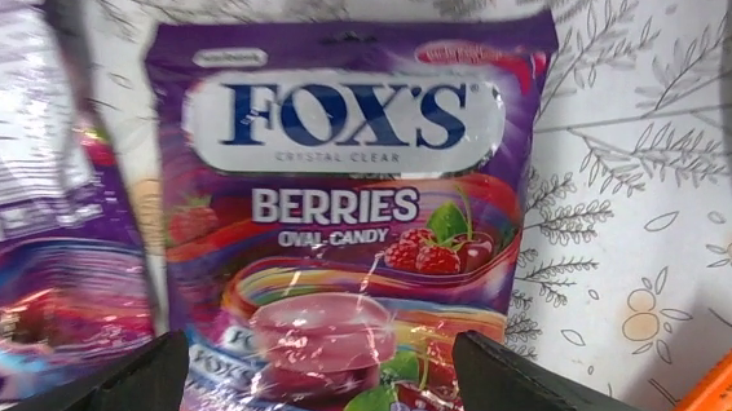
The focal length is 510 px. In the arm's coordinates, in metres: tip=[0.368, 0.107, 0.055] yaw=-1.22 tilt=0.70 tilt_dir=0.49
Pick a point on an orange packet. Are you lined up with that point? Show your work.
Orange packet: pixel (704, 410)
Where the gripper would land if it went straight down: (329, 324)
Offset right in the picture ≈ 0.124 m
Offset up in the picture ≈ -0.026 m
Picture right, in the arm's axes = (cos(yaw), sin(yaw)) = (cos(-1.22), sin(-1.22)) = (0.344, -0.939)
Picture up, in the arm's axes = (-sin(yaw), cos(yaw)) = (0.939, 0.344)
Move = offset right × picture right + offset up × picture up = 0.124 × (0.344, -0.939) + (-0.026) × (0.939, 0.344) = (0.018, -0.125) m
Goal = tip + move = (0.368, 0.107) + (0.018, -0.125) = (0.386, -0.018) m
Length of the move = √(0.018² + (-0.125)²) = 0.126 m
Lined up (within 0.02 m)? 0.126 ≥ 0.02, so no
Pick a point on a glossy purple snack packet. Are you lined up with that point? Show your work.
Glossy purple snack packet: pixel (26, 287)
Where the gripper would land if it went straight down: (329, 324)
Offset right in the picture ≈ -0.115 m
Offset up in the picture ≈ 0.009 m
Picture right, in the arm's axes = (cos(yaw), sin(yaw)) = (cos(-1.22), sin(-1.22)) = (0.344, -0.939)
Picture up, in the arm's axes = (-sin(yaw), cos(yaw)) = (0.939, 0.344)
Move = offset right × picture right + offset up × picture up = -0.115 × (0.344, -0.939) + 0.009 × (0.939, 0.344) = (-0.031, 0.111) m
Goal = tip + move = (0.368, 0.107) + (-0.031, 0.111) = (0.337, 0.218) m
Length of the move = √((-0.031)² + 0.111²) = 0.115 m
Lined up (within 0.02 m)? 0.115 ≥ 0.02, so no
